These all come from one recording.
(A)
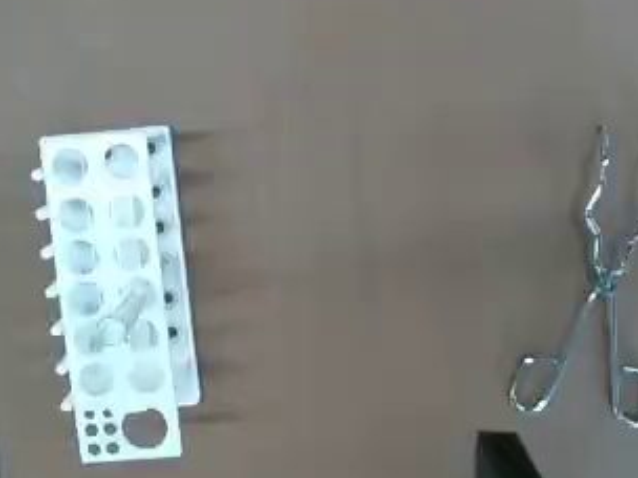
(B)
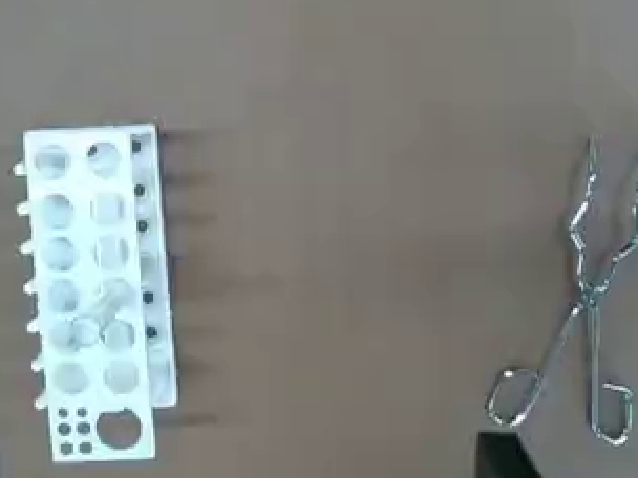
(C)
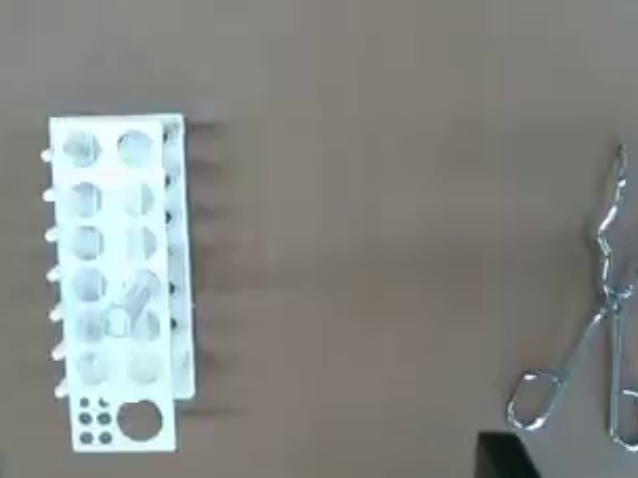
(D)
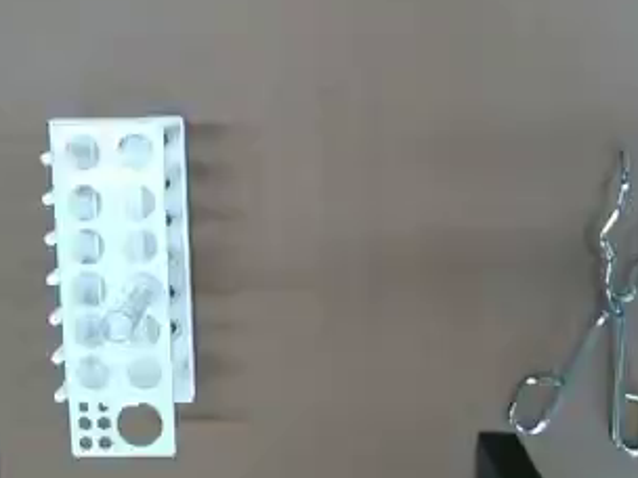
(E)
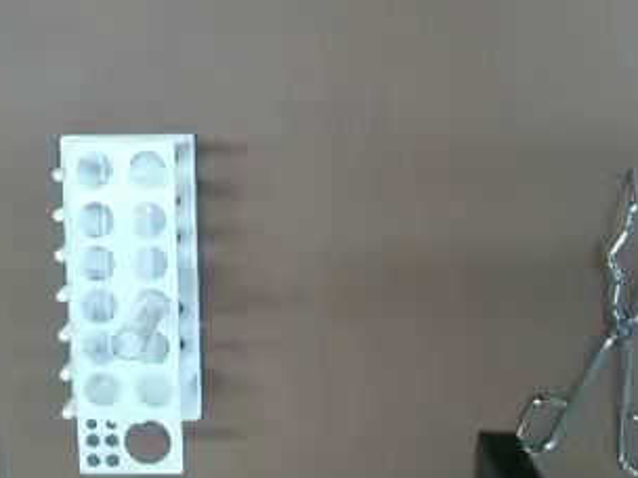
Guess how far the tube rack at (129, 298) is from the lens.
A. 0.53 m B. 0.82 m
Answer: A
